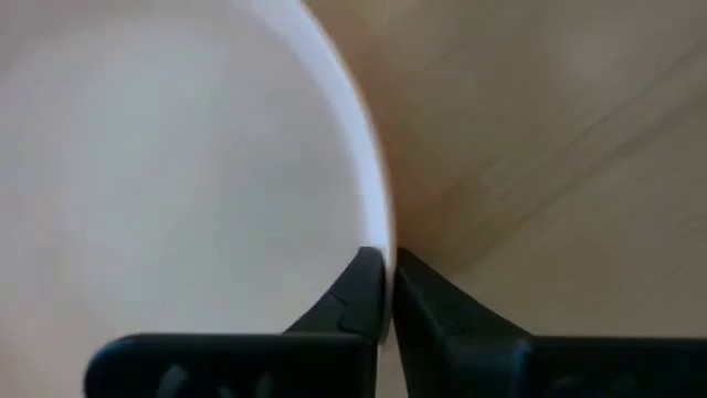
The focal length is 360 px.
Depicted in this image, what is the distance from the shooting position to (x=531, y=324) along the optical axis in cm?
10.9

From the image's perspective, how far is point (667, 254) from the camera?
0.325 ft

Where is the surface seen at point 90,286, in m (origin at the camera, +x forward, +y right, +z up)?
(0.129, -0.097, -0.031)

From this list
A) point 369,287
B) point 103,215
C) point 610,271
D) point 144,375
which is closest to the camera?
point 144,375

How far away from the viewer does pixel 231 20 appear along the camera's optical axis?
0.10 m

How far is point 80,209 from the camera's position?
0.12m

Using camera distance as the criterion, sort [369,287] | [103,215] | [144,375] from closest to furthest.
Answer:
1. [144,375]
2. [369,287]
3. [103,215]

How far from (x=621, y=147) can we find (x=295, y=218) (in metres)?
0.09

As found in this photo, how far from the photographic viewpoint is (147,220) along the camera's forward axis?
0.394 feet

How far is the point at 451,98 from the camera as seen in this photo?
0.325 feet

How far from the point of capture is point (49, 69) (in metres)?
0.11

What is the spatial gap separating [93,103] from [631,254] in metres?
0.17

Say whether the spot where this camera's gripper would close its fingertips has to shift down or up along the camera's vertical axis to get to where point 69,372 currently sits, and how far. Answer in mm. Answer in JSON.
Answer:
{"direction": "down", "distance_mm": 47}

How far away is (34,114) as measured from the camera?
118mm

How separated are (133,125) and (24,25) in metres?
0.04

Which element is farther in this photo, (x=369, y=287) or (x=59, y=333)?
(x=59, y=333)

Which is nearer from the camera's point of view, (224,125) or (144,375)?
(144,375)

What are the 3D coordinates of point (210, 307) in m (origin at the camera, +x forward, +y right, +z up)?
(0.122, -0.050, -0.036)

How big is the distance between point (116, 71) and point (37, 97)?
32mm

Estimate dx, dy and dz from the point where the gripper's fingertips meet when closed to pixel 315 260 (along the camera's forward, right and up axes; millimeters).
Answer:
(2, -23, 1)

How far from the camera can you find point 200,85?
0.350 ft

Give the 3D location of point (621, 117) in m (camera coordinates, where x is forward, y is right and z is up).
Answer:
(0.094, 0.070, 0.022)

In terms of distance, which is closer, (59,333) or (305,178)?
(305,178)

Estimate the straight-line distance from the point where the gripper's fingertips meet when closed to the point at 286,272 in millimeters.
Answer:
33

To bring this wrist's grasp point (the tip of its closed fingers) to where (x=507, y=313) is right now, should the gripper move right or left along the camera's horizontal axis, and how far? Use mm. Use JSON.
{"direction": "right", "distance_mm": 37}

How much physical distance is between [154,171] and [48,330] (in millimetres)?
81

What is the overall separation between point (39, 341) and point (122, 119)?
0.10 metres
